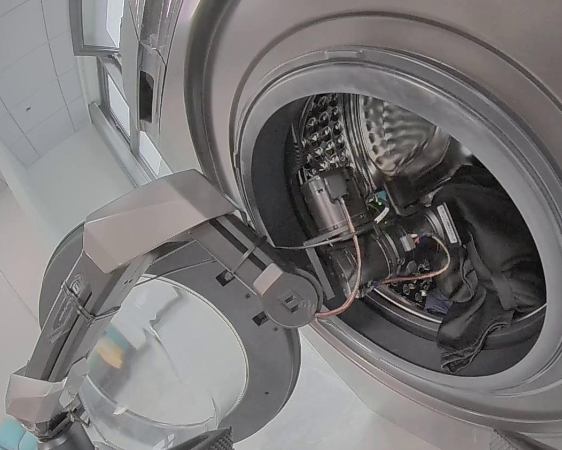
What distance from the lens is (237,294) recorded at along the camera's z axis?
369 mm

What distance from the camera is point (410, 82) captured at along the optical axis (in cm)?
10.7

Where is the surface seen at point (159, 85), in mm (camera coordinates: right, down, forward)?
(-131, -149, 289)

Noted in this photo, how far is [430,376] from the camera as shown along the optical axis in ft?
0.78

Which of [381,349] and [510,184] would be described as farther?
[381,349]

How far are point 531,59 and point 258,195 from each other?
0.25 m

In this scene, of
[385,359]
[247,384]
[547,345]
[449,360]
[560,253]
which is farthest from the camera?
[247,384]

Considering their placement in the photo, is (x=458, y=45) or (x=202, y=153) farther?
(x=202, y=153)

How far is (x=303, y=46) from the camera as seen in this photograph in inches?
5.78

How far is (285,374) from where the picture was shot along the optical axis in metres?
0.40

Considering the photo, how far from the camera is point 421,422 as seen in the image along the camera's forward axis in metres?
0.33

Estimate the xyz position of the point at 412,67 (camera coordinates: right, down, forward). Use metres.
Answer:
(0.050, -0.068, 0.103)

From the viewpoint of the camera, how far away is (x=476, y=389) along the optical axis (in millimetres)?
180

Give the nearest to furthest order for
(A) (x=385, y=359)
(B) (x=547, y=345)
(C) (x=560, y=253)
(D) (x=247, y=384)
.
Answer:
1. (C) (x=560, y=253)
2. (B) (x=547, y=345)
3. (A) (x=385, y=359)
4. (D) (x=247, y=384)

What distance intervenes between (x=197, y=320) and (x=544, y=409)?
413 millimetres

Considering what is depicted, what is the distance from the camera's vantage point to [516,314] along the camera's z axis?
0.20 meters

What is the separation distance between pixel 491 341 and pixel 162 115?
0.45m

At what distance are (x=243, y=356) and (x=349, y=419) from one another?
39.6 centimetres

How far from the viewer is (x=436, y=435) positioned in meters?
0.32

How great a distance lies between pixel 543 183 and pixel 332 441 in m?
0.71

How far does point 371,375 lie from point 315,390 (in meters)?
0.48

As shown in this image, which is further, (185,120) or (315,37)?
(185,120)

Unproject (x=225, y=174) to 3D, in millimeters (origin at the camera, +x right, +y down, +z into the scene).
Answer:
(-63, -58, 325)
